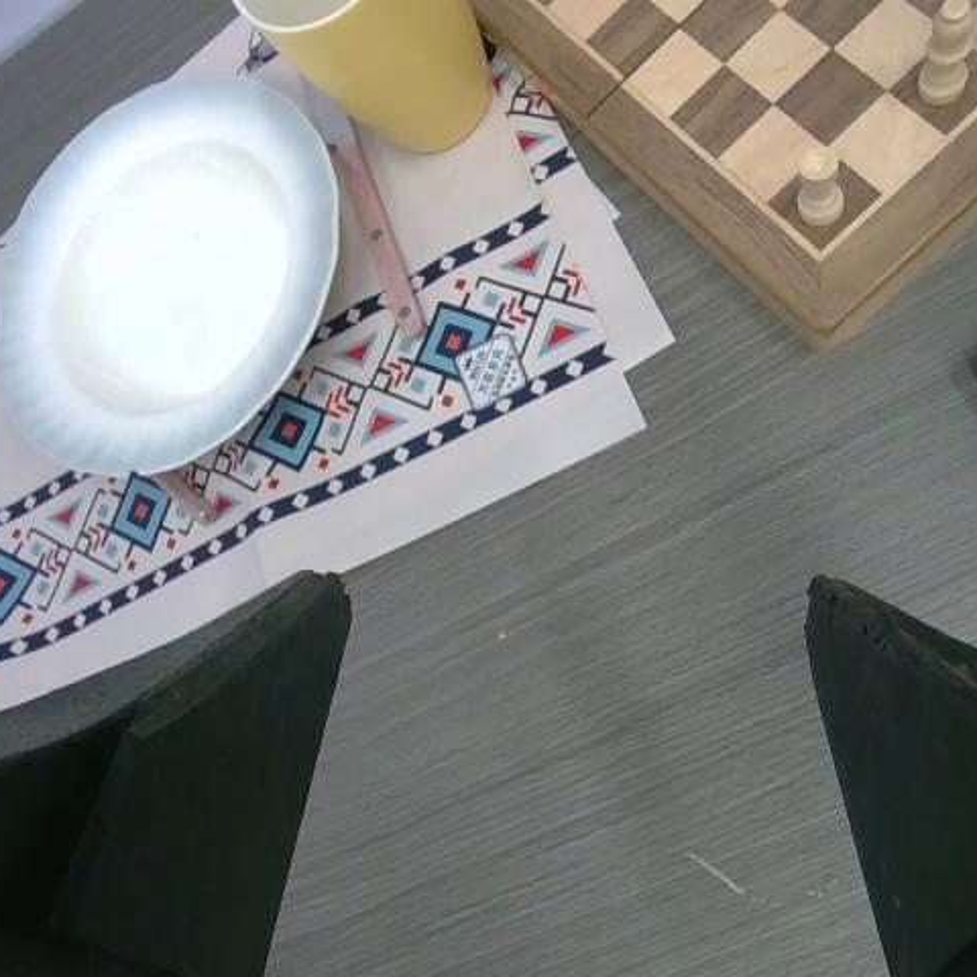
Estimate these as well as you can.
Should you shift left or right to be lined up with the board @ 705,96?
right
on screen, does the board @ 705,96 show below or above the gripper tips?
above
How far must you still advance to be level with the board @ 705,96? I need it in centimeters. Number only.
25.1
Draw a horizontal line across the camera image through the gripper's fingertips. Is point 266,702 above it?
no
